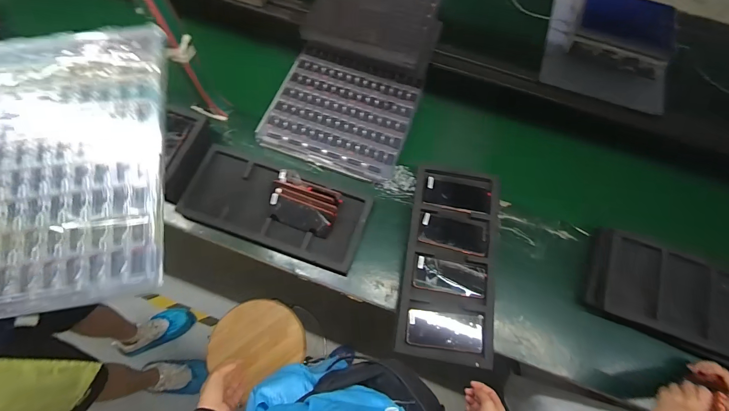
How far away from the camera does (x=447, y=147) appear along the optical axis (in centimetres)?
124.3

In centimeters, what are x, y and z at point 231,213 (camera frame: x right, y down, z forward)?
(-36.8, 2.3, 97.1)

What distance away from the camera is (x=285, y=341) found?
3.667 ft

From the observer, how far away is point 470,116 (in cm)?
124.2

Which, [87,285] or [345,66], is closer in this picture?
[87,285]

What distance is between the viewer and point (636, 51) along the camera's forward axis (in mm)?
1160

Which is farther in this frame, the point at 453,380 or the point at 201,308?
the point at 201,308

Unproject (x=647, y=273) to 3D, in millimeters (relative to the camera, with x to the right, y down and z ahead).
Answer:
(705, 169, 874)

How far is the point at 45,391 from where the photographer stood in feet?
2.745

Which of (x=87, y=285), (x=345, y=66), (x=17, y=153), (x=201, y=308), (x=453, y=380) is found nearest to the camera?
(x=87, y=285)

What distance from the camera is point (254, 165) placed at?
3.278ft

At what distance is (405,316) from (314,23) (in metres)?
0.962

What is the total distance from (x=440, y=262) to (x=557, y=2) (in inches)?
45.19

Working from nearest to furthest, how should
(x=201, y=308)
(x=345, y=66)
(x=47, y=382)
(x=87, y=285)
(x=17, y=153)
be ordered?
(x=87, y=285)
(x=17, y=153)
(x=47, y=382)
(x=345, y=66)
(x=201, y=308)

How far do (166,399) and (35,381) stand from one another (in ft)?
2.378

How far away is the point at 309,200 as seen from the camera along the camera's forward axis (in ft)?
3.018

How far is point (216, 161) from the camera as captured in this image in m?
1.012

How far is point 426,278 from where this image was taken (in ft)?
2.832

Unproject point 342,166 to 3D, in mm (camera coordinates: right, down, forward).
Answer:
(-63, -109, 990)

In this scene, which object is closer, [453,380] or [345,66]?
[345,66]

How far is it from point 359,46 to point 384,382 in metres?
1.029

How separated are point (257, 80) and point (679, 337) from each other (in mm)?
1545

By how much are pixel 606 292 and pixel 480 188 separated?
412mm
